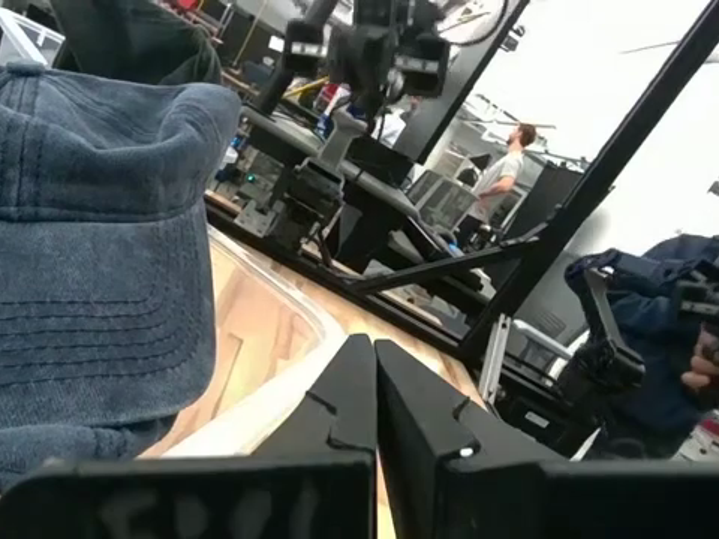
**Question:** Distance of the surface at (x=430, y=406) from the lens? Use cm. Round it. Leave out the unit.
**Answer:** 7

**Question:** distance camera the surface at (x=394, y=440)
Use cm. Round it. Leave out the unit.
**Answer:** 8

**Question:** What depth does the camera see the surface at (x=429, y=475) at? Use cm. Round it. Leave out the unit.
**Answer:** 7

**Question:** Tell me the distance from the viewpoint to the surface at (x=459, y=443). Use cm. Round it. Leave out the unit.
**Answer:** 6

**Question:** which one is more distant the surface at (x=635, y=141) or the surface at (x=255, y=484)
**Answer:** surface at (x=635, y=141)

**Question:** How far does the camera sit from the surface at (x=35, y=478)? Use cm. Round it. Leave out the unit.
**Answer:** 3

**Question:** If I drew a straight line from the surface at (x=459, y=443) to the surface at (x=255, y=484), how long would it be? Use cm. Round it. Leave out the unit.
**Answer:** 3

